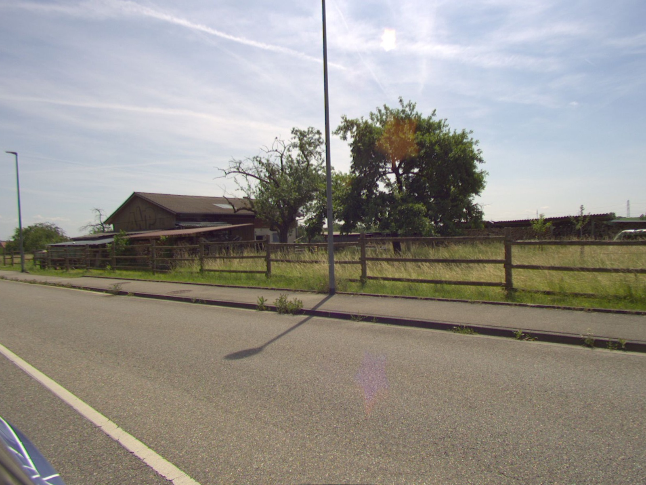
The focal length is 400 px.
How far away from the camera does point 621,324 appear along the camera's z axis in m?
5.94

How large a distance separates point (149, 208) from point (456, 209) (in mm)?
30527

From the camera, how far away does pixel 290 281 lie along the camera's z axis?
12183 mm

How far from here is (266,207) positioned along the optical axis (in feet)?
92.3

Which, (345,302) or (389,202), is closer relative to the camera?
(345,302)

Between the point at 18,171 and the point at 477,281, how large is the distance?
105 feet

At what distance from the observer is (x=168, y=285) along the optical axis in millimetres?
15059

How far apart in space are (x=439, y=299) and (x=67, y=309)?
377 inches

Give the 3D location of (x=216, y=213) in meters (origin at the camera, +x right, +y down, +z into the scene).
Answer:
(-9.74, -2.58, 37.42)

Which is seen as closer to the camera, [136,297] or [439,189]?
[136,297]

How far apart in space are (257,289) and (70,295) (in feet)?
24.4

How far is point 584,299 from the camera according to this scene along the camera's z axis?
7750 millimetres

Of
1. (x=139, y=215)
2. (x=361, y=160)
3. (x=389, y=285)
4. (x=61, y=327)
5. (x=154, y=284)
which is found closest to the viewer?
(x=61, y=327)

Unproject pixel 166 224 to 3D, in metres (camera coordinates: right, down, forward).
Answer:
(-13.91, -1.51, 36.46)

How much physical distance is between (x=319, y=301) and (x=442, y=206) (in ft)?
34.3

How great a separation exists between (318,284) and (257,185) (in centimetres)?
1680

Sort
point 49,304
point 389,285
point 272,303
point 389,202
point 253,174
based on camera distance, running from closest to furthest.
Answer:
1. point 272,303
2. point 389,285
3. point 49,304
4. point 389,202
5. point 253,174

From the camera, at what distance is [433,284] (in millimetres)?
9830

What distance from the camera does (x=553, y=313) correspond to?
6.99m

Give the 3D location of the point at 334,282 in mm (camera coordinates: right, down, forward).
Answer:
(298, 996, 10363)

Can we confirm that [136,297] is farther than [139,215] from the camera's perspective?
No

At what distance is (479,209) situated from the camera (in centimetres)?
2001

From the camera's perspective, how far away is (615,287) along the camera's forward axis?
767 centimetres
